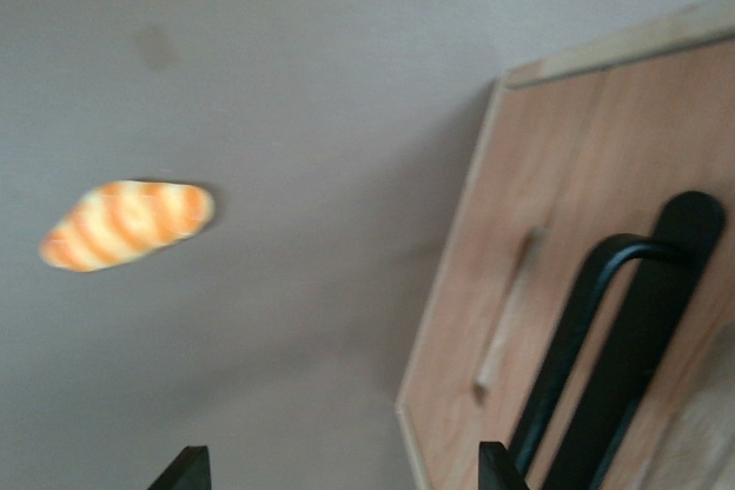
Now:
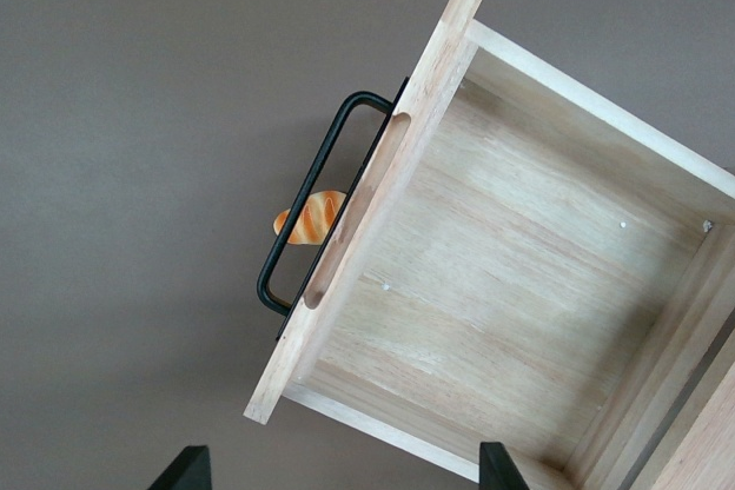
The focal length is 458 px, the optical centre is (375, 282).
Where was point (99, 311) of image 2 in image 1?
out of view
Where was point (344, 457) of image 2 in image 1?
out of view
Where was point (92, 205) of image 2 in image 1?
out of view
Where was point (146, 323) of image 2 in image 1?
out of view
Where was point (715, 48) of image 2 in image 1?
out of view
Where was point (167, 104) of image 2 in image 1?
out of view
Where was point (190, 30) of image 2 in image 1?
out of view
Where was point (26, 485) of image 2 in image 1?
out of view
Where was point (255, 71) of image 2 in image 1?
out of view
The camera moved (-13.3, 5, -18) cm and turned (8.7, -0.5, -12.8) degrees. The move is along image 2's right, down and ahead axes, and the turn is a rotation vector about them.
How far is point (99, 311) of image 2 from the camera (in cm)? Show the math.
In image 1: out of view, so can't triangulate
Depth ≈ 59.1 cm
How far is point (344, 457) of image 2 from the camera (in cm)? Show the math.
In image 1: out of view, so can't triangulate
Depth ≈ 65.2 cm
